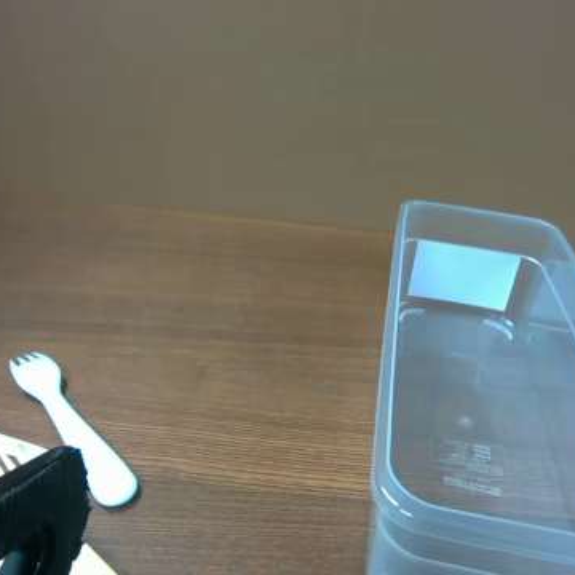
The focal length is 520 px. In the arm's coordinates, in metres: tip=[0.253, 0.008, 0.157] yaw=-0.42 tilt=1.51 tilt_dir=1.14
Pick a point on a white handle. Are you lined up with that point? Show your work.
White handle: at (111, 478)
Where the gripper would land if lowered vertically: below the image
Error right in the image ≈ -0.105 m
Error up in the image ≈ 0.127 m
Image right, in the arm's axes = (cos(yaw), sin(yaw)) = (cos(-0.42), sin(-0.42)) = (0.913, -0.408)
Image up, in the arm's axes = (-sin(yaw), cos(yaw)) = (0.408, 0.913)
Move = error right · image right + error up · image up = -0.105 · (0.913, -0.408) + 0.127 · (0.408, 0.913) = (-0.044, 0.159) m
Goal = tip + move = (0.253, 0.008) + (-0.044, 0.159) = (0.209, 0.167) m
Distance to move = √((-0.044)² + 0.159²) = 0.165 m
Lined up (within 0.02 m)? 0.165 ≥ 0.02, so no
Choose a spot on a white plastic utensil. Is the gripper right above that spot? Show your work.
White plastic utensil: at (37, 374)
Where the gripper would land if lowered vertically: below the image
Error right in the image ≈ -0.183 m
Error up in the image ≈ 0.206 m
Image right, in the arm's axes = (cos(yaw), sin(yaw)) = (cos(-0.42), sin(-0.42)) = (0.913, -0.408)
Image up, in the arm's axes = (-sin(yaw), cos(yaw)) = (0.408, 0.913)
Move = error right · image right + error up · image up = -0.183 · (0.913, -0.408) + 0.206 · (0.408, 0.913) = (-0.083, 0.263) m
Goal = tip + move = (0.253, 0.008) + (-0.083, 0.263) = (0.170, 0.271) m
Distance to move = √((-0.083)² + 0.263²) = 0.276 m
Lined up (within 0.02 m)? 0.276 ≥ 0.02, so no
